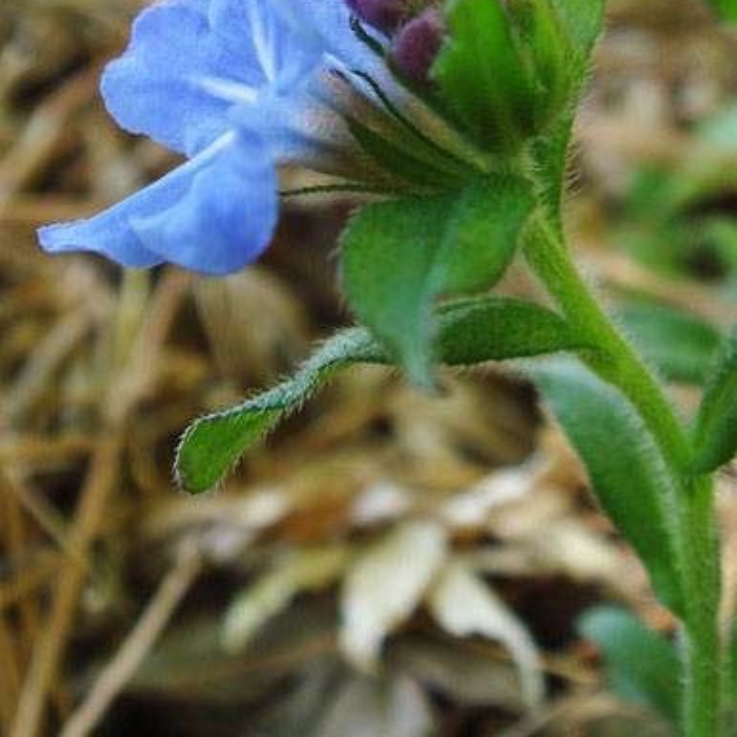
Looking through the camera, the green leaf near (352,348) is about 6 cm away.
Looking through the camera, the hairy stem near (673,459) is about 7 cm away.
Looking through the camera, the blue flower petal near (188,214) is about 5 cm away.
